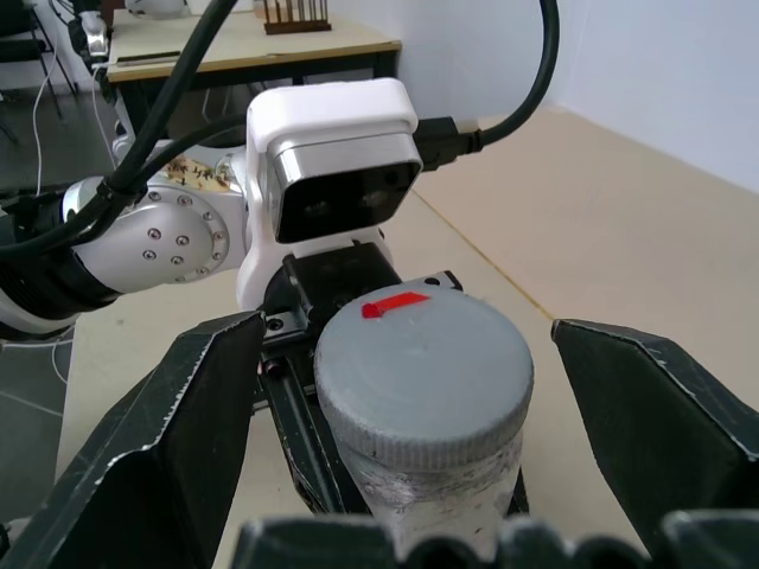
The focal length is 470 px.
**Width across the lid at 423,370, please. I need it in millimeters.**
approximately 46 millimeters

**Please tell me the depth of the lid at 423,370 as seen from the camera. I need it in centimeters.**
approximately 9.8 centimeters

